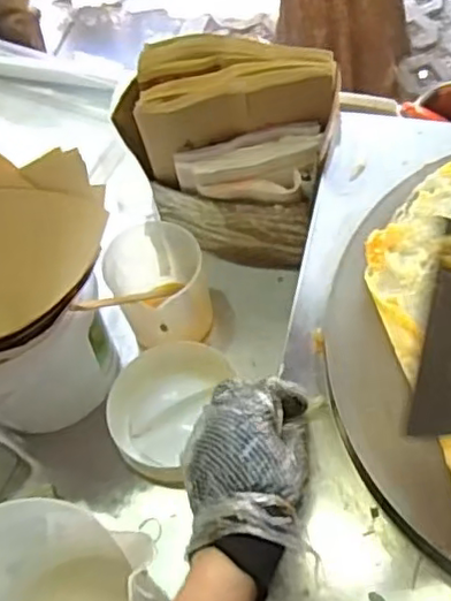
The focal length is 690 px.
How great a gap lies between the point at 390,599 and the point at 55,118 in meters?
0.79

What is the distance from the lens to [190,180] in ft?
2.30

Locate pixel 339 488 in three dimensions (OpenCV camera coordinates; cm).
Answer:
(8.2, 13.2, 48.4)

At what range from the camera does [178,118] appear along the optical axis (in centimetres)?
65.2

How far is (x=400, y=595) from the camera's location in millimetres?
440

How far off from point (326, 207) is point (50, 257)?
0.874ft

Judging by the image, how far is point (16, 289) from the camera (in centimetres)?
68.0

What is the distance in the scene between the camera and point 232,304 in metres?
0.87

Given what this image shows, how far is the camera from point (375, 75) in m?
2.17

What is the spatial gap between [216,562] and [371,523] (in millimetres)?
130

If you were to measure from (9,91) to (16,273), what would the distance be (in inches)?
16.30

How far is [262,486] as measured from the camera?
0.41m

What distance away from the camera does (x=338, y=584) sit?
447mm

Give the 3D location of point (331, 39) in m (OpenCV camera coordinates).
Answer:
(0.330, -0.795, 2.067)

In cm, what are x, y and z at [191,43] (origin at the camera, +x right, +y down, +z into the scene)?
(-2.9, -24.7, 67.0)

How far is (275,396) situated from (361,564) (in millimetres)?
124

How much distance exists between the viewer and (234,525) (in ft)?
1.28
